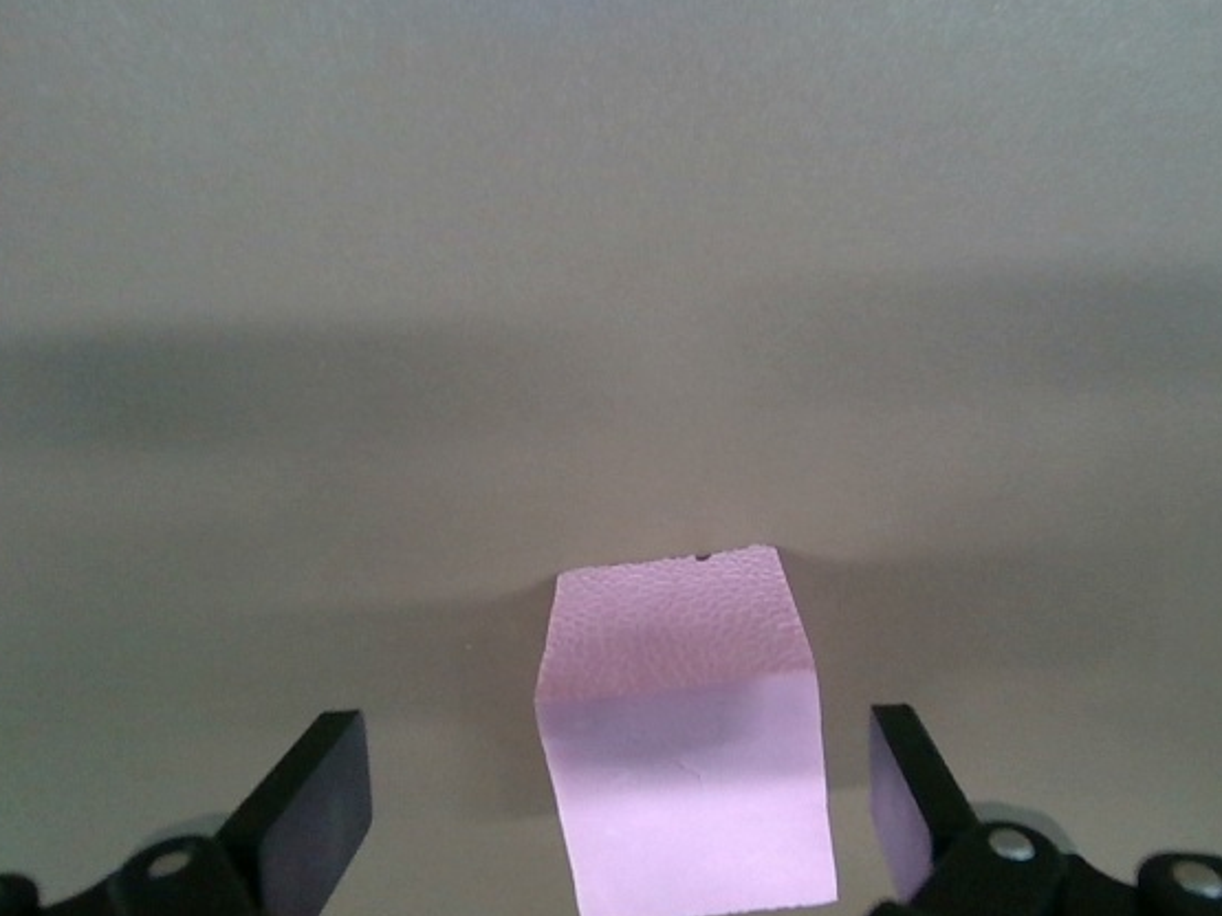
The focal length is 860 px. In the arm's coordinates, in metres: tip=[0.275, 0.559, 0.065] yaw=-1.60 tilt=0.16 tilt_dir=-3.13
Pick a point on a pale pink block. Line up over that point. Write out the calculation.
Pale pink block: at (683, 747)
Going straight down, the gripper lands at: (625, 648)
Error right in the picture ≈ 0.011 m
Error up in the picture ≈ -0.017 m
Picture right, in the arm's axes = (cos(yaw), sin(yaw)) = (cos(-1.60), sin(-1.60)) = (-0.029, -1.000)
Picture up, in the arm's axes = (-sin(yaw), cos(yaw)) = (1.000, -0.029)
Move = error right × picture right + error up × picture up = 0.011 × (-0.029, -1.000) + (-0.017) × (1.000, -0.029) = (-0.017, -0.011) m
Goal = tip + move = (0.275, 0.559) + (-0.017, -0.011) = (0.258, 0.548) m
Distance to move = √((-0.017)² + (-0.011)²) = 0.02025 m
Lined up already (within 0.02 m)? 0.02025 ≥ 0.02, so no
